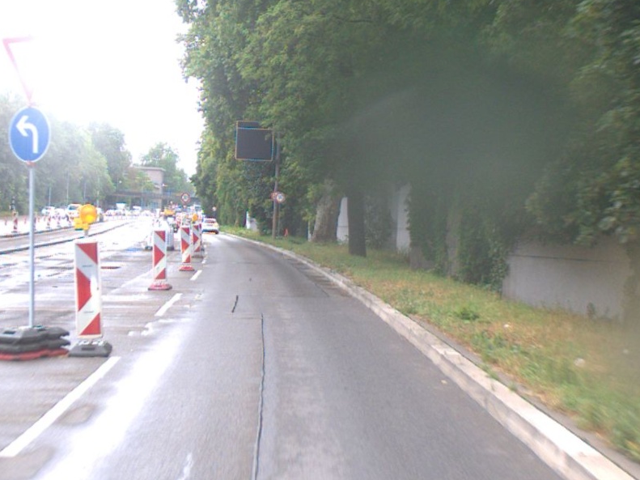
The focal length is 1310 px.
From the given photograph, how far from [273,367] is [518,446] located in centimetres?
515

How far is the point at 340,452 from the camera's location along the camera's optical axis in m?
8.75

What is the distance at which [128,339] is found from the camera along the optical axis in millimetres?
16789

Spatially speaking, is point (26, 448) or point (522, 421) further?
point (522, 421)

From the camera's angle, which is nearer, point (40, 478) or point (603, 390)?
point (40, 478)

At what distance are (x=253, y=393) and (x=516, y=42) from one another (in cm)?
687

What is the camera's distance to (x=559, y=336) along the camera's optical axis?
16840mm

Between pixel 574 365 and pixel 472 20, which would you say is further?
pixel 472 20

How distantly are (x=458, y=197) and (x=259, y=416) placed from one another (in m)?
24.2

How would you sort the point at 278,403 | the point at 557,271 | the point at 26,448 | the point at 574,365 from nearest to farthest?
1. the point at 26,448
2. the point at 278,403
3. the point at 574,365
4. the point at 557,271

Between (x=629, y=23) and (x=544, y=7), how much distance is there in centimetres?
275

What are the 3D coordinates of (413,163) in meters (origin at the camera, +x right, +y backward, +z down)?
(2.72, -37.76, -2.09)

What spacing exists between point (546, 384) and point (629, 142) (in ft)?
11.5

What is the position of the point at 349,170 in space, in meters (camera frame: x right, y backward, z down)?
(1.10, -47.81, -2.44)

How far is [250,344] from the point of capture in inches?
638

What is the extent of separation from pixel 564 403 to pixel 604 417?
121 cm

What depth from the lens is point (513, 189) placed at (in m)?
24.4

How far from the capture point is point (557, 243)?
2377cm

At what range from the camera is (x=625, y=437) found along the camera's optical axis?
8.29 m

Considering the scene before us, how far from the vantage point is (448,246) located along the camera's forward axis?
117ft

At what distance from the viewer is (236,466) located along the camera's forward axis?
327 inches

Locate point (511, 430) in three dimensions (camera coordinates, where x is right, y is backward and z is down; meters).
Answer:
(1.44, -9.81, 1.36)

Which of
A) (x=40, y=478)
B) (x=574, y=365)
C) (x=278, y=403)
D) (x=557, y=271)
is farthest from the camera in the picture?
(x=557, y=271)
